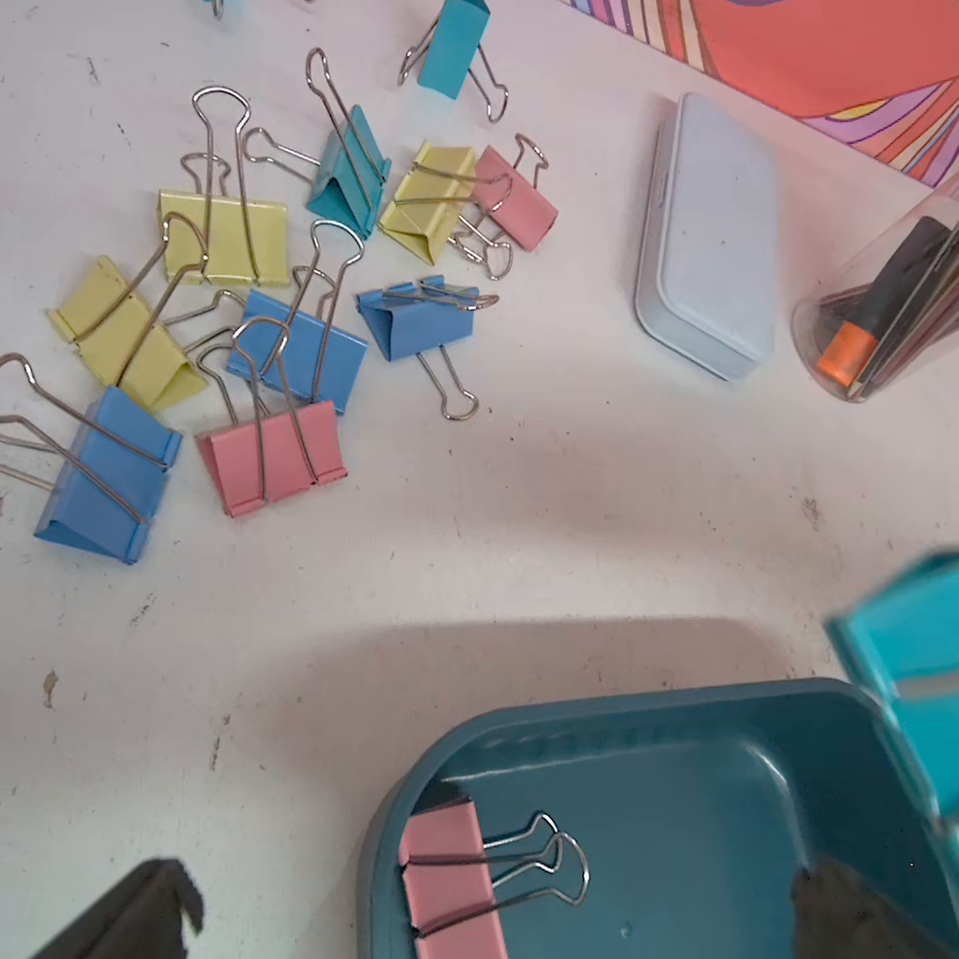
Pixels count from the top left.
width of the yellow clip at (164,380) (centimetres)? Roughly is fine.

around 3 cm

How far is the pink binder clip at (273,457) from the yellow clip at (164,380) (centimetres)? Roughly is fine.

around 5 cm

